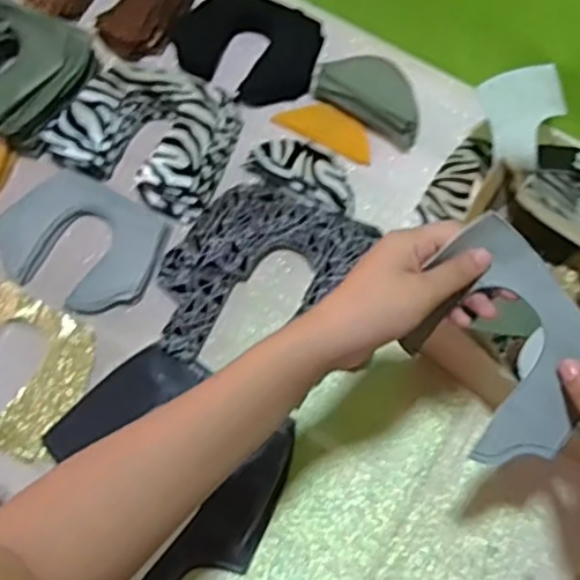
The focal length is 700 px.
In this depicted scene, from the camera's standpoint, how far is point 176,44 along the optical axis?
78.8cm

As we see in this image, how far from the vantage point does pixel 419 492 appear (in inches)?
22.82

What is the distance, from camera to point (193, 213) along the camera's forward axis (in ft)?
2.25

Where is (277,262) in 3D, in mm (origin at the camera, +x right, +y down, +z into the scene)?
(-10, -27, 686)

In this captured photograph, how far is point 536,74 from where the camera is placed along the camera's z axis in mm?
647

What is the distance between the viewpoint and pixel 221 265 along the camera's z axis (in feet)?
2.11

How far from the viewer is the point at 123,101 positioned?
70.5cm

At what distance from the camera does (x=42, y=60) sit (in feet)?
2.33

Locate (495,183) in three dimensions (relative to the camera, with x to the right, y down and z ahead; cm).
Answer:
(17.7, -9.2, 58.4)

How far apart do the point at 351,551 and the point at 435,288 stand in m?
0.27

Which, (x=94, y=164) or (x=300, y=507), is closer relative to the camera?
(x=300, y=507)

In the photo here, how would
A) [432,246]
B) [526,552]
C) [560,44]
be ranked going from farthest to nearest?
1. [560,44]
2. [526,552]
3. [432,246]

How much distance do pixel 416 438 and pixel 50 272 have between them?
369 mm

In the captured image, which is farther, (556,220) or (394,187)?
(394,187)

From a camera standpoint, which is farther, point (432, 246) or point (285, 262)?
point (285, 262)

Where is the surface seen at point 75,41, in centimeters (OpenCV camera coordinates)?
(-21.6, -25.4, 73.1)

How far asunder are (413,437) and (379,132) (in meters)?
0.32

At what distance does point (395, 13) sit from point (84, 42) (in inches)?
12.89

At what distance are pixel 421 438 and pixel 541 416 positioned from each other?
0.19 meters

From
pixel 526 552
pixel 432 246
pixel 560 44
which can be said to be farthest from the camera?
pixel 560 44

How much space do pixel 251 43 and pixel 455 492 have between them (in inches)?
20.67

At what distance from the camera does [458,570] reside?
0.55 meters

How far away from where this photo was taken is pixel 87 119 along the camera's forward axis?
696 mm
